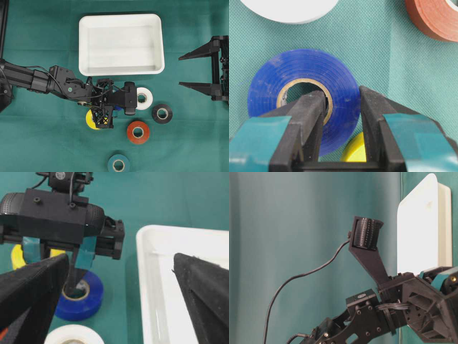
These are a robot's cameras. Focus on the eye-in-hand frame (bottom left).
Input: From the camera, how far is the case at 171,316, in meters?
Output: Close to 0.43 meters.
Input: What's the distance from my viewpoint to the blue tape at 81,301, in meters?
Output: Depth: 0.41 meters.
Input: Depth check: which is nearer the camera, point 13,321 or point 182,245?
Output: Closer: point 13,321
